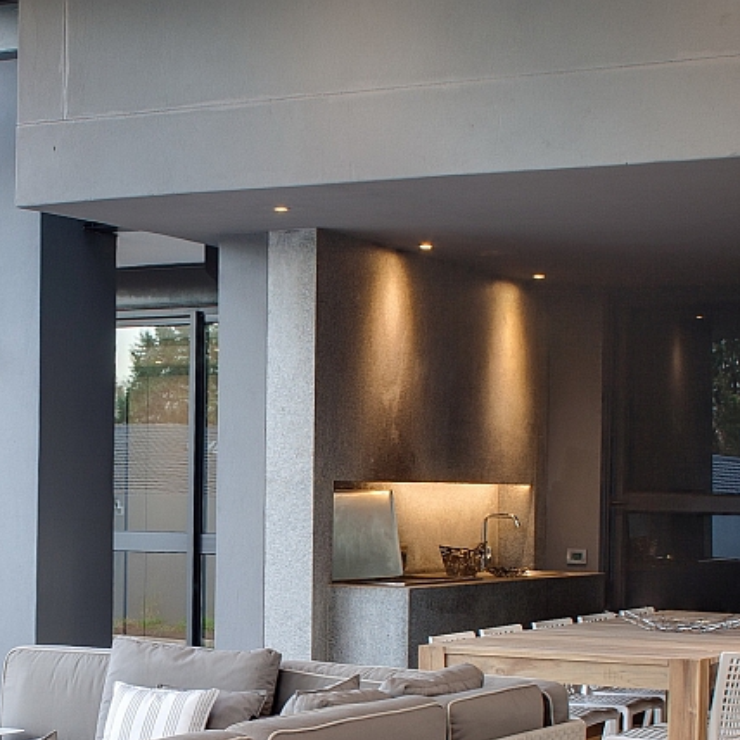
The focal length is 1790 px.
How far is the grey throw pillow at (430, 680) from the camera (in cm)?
552.3
